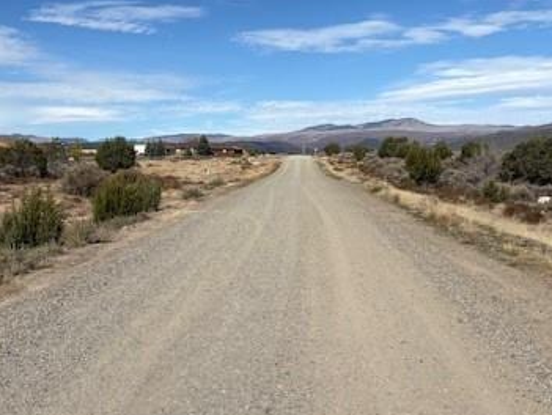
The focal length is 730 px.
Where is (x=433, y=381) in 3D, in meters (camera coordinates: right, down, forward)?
(1.48, 1.63, 6.98)

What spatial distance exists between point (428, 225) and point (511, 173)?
26.7m

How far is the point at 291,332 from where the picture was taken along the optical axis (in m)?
8.91

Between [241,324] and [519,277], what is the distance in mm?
6496

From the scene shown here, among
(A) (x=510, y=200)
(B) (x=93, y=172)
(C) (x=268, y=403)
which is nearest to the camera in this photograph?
(C) (x=268, y=403)

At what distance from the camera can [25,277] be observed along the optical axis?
13.6 meters

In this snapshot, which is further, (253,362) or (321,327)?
(321,327)

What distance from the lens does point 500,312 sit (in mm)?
10262

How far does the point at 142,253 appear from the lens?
16.4 m

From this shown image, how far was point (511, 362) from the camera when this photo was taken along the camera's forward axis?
7.63 meters

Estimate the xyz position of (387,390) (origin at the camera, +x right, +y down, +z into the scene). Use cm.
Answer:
(101, 165, 670)

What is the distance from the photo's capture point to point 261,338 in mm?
8596

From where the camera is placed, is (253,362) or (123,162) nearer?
(253,362)

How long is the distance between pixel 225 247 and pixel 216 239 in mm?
1756

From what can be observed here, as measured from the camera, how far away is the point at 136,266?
47.4 feet

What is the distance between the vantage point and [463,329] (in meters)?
9.11

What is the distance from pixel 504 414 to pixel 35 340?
5302mm

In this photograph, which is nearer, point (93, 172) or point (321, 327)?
point (321, 327)

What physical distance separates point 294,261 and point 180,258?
2.45m

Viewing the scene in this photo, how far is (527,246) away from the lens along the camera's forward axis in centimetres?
1838

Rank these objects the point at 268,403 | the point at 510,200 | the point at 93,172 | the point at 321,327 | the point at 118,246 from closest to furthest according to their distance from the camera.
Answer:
1. the point at 268,403
2. the point at 321,327
3. the point at 118,246
4. the point at 510,200
5. the point at 93,172

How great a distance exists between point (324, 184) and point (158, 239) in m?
32.0

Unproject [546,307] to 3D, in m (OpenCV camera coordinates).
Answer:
(3.94, 1.45, 10.75)
